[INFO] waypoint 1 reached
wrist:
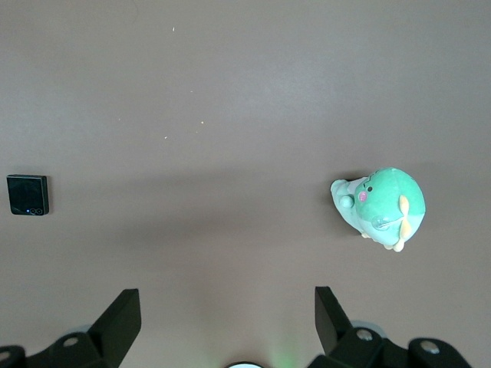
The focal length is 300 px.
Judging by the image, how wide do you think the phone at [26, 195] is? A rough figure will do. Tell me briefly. The estimated width of the phone at [26, 195] is 0.08 metres.
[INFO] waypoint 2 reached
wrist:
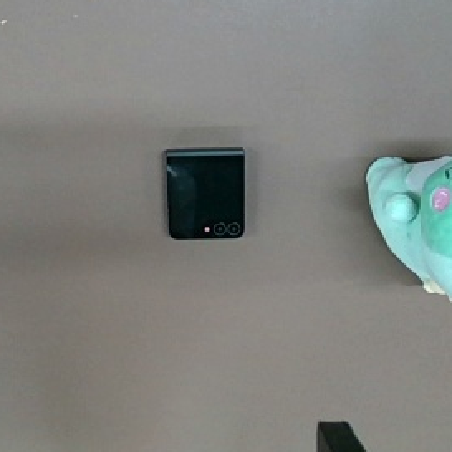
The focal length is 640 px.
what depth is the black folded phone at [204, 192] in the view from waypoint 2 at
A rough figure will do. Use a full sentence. From where the picture was taken, the black folded phone at [204, 192] in the view from waypoint 2 is about 0.58 metres away.
